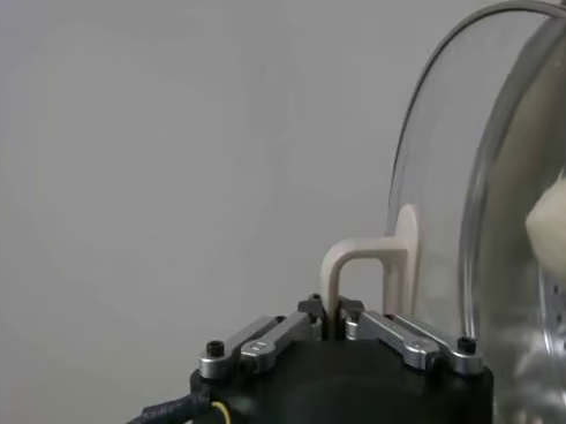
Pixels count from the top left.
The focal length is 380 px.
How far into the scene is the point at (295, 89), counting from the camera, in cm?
about 51.7 centimeters

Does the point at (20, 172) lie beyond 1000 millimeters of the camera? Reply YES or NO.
NO

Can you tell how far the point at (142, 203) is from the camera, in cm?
about 57.8 centimeters

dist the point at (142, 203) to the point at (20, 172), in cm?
about 20.3 centimeters

